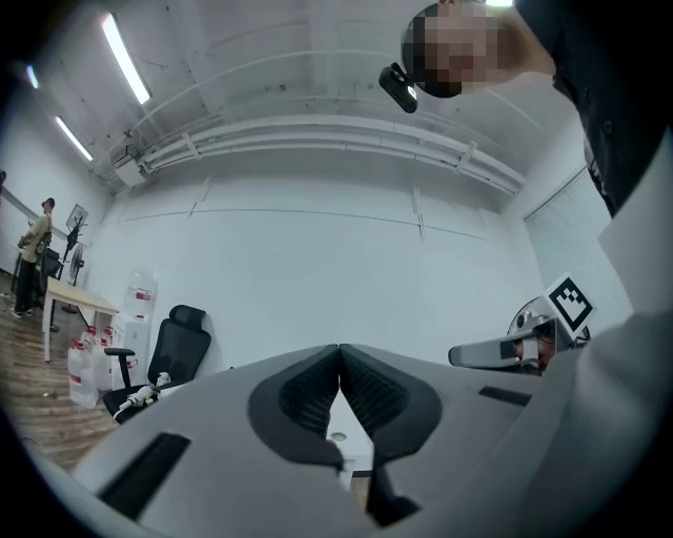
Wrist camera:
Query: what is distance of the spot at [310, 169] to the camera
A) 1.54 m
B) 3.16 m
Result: A) 1.54 m
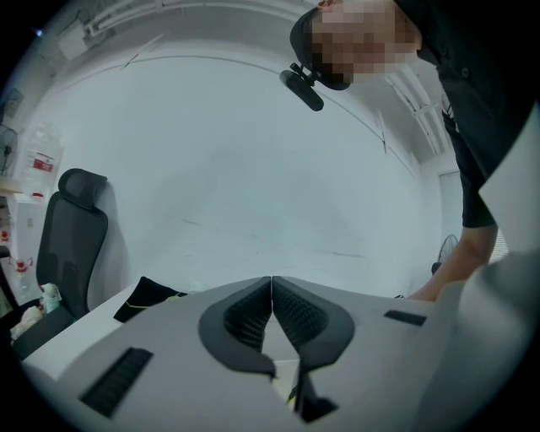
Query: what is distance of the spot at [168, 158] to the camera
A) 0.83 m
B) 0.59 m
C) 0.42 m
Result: C) 0.42 m
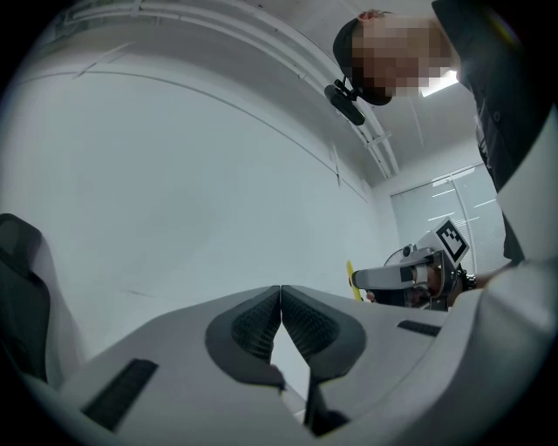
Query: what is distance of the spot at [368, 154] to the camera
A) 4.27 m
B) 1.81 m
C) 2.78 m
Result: B) 1.81 m
